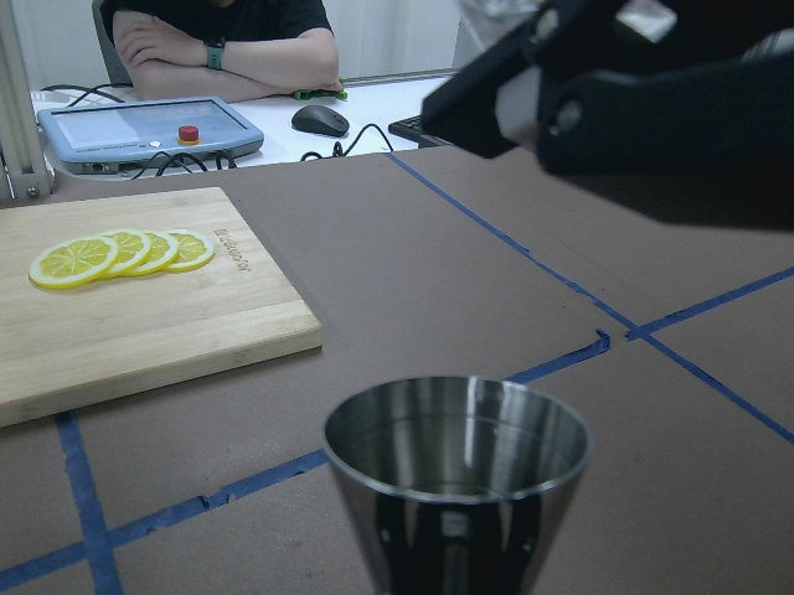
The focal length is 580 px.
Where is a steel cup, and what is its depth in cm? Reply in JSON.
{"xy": [459, 470], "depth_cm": 14.3}
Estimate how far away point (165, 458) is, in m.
0.307
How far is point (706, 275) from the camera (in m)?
0.558
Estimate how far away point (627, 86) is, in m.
0.099
